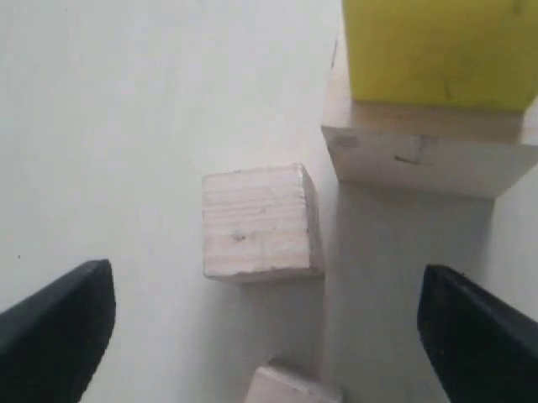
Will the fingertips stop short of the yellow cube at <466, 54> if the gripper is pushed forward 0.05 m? nope
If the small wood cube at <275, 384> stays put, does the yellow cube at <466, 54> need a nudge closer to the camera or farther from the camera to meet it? farther
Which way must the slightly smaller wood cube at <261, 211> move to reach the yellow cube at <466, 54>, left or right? right
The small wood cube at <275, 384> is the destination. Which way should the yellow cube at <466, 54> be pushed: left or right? left
